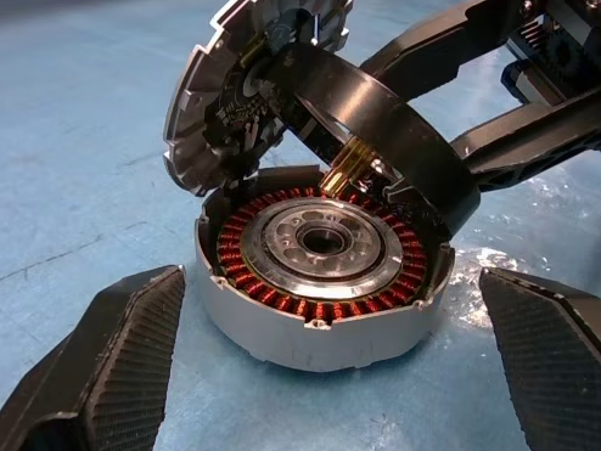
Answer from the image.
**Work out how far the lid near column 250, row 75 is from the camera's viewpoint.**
152 millimetres.

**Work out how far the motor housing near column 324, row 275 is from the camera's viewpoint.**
160 millimetres.

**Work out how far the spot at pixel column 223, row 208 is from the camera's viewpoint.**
185 millimetres.

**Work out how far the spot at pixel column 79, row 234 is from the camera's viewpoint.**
204 millimetres.

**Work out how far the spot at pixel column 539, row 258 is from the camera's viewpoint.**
216 millimetres.

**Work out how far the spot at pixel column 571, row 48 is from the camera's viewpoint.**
153 millimetres.

